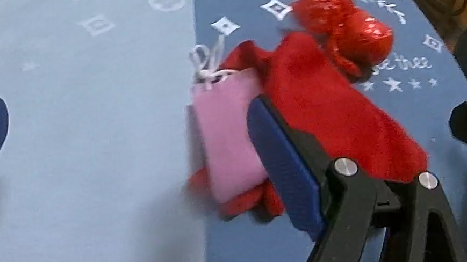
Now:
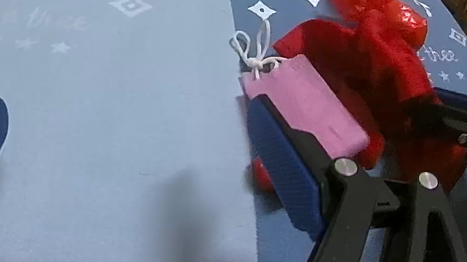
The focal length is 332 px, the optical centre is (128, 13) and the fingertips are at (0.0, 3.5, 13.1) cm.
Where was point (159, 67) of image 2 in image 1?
[119, 82]
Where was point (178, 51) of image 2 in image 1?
[138, 67]
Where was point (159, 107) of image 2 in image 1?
[117, 120]
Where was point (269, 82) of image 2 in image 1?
[215, 94]
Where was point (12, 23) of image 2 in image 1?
out of view
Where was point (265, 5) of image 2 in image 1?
[230, 21]
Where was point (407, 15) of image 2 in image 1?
[371, 26]
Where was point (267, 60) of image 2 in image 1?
[219, 73]
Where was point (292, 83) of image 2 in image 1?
[234, 95]
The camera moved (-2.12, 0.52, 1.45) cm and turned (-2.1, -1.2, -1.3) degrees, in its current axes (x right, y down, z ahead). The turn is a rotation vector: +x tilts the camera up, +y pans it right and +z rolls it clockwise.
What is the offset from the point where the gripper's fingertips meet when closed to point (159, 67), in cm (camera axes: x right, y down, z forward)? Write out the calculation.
Same point in image 1: (119, 82)
Lens distortion: small
With the camera's turn undone = (119, 82) rotated by (2.1, 1.2, 1.3) degrees = (125, 69)
Disparity in x = 125 − 159 = -34 px
Pixels from centre = 125 − 128 = -3 px
Depth = (focal length × move right − pixels from centre × move ahead) / disparity = (332 × (-2.12) − (-3) × 1.45) / (-34) = (-703.84 − (-4.35)) / (-34) = -699.49 / (-34) = 20.6 cm
Right of the camera = (x − centre x) × depth / focal length = (159 − 128) × 20.6 / 332 = 1.9 cm
Down from the camera = (y − centre y) × depth / focal length = (67 − 13) × 20.6 / 332 = 3.4 cm
From the fingertips = (right, down, depth) − fingertips = (1.9, 3.4, 20.6) − (0.0, 3.5, 13.1) = (1.9, -0.1, 7.5) cm
Between the fingers? no
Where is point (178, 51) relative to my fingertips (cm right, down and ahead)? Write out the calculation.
Same point in image 1: (138, 67)
Lens distortion: small
With the camera's turn undone = (138, 67) rotated by (2.1, 1.2, 1.3) degrees = (144, 55)
Disparity in x = 144 − 178 = -34 px
Pixels from centre = 144 − 128 = 16 px
Depth = (focal length × move right − pixels from centre × move ahead) / disparity = (332 × (-2.12) − 16 × 1.45) / (-34) = (-703.84 − 23.2) / (-34) = -727.04 / (-34) = 21.4 cm
Right of the camera = (x − centre x) × depth / focal length = (178 − 128) × 21.4 / 332 = 3.2 cm
Down from the camera = (y − centre y) × depth / focal length = (51 − 13) × 21.4 / 332 = 2.4 cm
From the fingertips = (right, down, depth) − fingertips = (3.2, 2.4, 21.4) − (0.0, 3.5, 13.1) = (3.2, -1.1, 8.3) cm
Between the fingers? no
